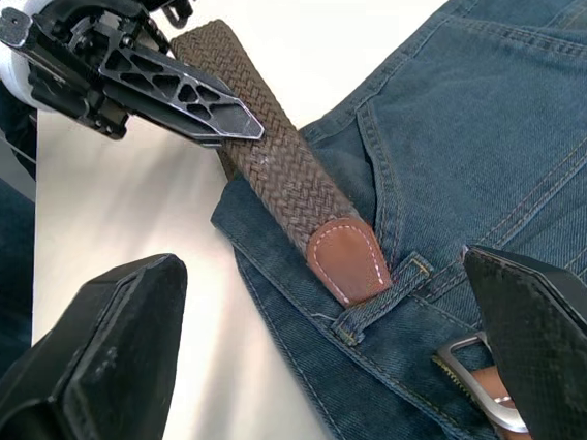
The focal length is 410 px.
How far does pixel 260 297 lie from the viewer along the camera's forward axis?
0.216 meters

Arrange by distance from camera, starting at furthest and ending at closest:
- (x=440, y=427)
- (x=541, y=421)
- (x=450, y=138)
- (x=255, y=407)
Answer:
(x=450, y=138) → (x=255, y=407) → (x=440, y=427) → (x=541, y=421)

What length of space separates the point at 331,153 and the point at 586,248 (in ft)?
0.482

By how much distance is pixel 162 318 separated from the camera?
0.268ft

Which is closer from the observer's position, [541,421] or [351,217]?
[541,421]

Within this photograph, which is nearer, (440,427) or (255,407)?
(440,427)

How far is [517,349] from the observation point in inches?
3.08

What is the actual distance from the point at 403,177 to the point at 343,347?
10.8cm

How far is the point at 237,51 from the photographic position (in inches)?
8.62

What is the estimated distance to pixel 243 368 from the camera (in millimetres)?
198

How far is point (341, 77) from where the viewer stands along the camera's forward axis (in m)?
0.336

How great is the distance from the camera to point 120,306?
0.067 m

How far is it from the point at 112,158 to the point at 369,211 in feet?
0.807

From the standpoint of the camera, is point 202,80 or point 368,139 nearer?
point 202,80

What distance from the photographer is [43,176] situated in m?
0.371

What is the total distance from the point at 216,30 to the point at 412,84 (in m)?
0.147

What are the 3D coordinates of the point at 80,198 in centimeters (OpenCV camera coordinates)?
(-17.4, -1.7, 33.2)

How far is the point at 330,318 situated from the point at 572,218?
4.96 inches

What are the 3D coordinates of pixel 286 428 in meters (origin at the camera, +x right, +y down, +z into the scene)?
(-0.003, 0.090, 0.175)

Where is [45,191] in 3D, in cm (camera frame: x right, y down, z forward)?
(-21.5, -2.5, 35.3)

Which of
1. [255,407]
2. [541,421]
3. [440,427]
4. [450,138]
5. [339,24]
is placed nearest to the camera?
[541,421]

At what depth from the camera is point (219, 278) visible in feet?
0.775
